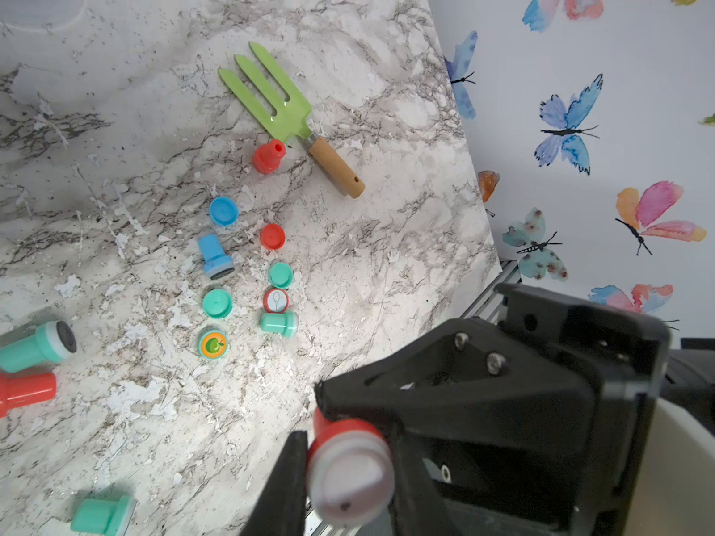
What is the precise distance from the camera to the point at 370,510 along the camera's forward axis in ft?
0.262

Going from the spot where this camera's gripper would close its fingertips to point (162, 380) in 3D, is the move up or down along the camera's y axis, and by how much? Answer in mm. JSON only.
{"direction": "down", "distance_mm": 39}

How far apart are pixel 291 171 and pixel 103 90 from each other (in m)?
0.174

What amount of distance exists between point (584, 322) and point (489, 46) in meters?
0.654

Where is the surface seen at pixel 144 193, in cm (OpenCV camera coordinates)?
(-18.5, -6.0, 25.1)

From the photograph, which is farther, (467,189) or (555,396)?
(467,189)

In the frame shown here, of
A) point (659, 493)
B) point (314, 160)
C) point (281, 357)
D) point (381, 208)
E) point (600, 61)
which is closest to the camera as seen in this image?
point (659, 493)

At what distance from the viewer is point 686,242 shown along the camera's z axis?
0.511m

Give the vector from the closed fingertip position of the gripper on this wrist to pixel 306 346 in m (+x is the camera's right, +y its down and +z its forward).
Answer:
(-0.054, 0.033, 0.249)

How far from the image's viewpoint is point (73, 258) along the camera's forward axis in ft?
0.716

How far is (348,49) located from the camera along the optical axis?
16.53 inches

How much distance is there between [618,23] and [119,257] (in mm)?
705

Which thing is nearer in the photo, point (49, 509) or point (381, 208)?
point (49, 509)

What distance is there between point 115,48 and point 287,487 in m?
0.341

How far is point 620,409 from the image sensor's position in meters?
0.088

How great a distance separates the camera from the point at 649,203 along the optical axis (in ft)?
1.715

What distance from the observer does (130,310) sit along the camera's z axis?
238 mm

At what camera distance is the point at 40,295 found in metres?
0.205

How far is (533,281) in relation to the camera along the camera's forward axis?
707 millimetres

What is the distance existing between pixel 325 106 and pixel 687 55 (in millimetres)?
497

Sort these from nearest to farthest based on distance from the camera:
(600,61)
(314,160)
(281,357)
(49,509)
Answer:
(49,509) < (281,357) < (314,160) < (600,61)

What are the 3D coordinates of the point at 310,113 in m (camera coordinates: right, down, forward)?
(-0.058, -0.177, 0.369)

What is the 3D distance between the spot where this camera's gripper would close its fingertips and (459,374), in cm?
5.5

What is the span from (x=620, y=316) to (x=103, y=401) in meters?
0.318

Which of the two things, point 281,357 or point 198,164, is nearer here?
point 198,164

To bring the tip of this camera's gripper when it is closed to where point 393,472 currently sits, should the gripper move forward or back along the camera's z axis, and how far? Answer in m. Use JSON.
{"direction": "back", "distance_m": 0.023}

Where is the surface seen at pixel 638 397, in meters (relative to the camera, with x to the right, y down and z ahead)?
(0.079, 0.034, 0.089)
